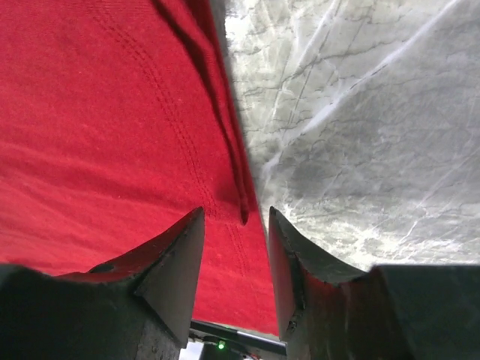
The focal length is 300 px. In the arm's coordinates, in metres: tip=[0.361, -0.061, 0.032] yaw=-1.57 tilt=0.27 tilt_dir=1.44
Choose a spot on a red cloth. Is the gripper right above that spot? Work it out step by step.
Red cloth: pixel (121, 136)
Spot straight below the gripper: (243, 192)
Gap right in the image ~ -0.066 m
Gap up in the image ~ 0.024 m
Image right, in the arm's axes = (cos(yaw), sin(yaw)) = (cos(-1.57), sin(-1.57)) = (0.001, -1.000)
Image up, in the arm's axes = (-sin(yaw), cos(yaw)) = (1.000, 0.001)
Move = gap right * image right + gap up * image up = -0.066 * (0.001, -1.000) + 0.024 * (1.000, 0.001) = (0.024, 0.066) m
New position = tip + move = (0.361, -0.061) + (0.024, 0.066) = (0.385, 0.005) m
Length of the move = sqrt(0.024**2 + 0.066**2) = 0.070 m
Lined up (within 0.02 m)? 0.070 >= 0.02, so no
